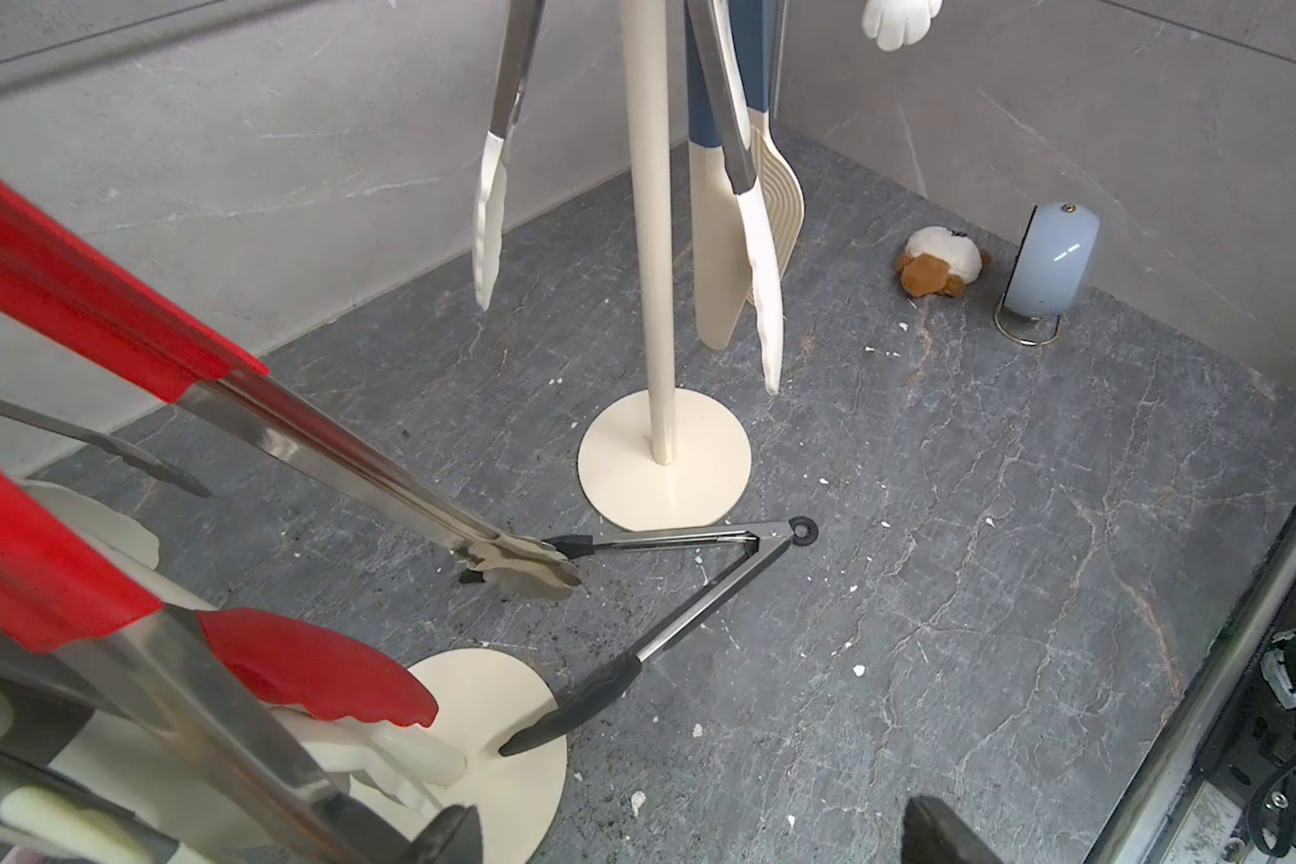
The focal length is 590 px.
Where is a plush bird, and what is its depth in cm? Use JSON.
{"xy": [940, 262], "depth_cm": 56.7}
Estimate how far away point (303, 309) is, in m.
0.58
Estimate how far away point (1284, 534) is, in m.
0.44
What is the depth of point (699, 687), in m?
0.39
